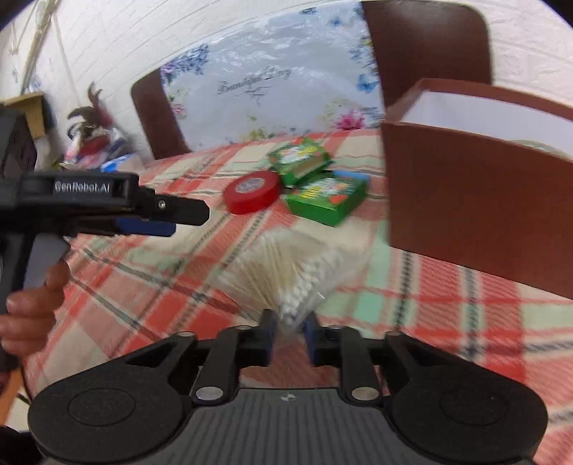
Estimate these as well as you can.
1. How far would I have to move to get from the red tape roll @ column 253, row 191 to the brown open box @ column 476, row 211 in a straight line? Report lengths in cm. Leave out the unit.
22.2
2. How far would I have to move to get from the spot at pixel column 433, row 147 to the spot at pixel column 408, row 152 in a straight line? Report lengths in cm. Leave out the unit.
1.7
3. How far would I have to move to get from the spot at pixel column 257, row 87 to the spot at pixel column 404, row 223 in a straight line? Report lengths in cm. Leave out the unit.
41.3
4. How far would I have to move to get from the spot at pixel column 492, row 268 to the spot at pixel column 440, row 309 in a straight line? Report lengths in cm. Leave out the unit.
5.5
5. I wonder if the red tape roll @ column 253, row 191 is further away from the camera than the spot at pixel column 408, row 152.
Yes.
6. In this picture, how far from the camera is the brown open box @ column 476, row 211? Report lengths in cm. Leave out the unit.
13.3
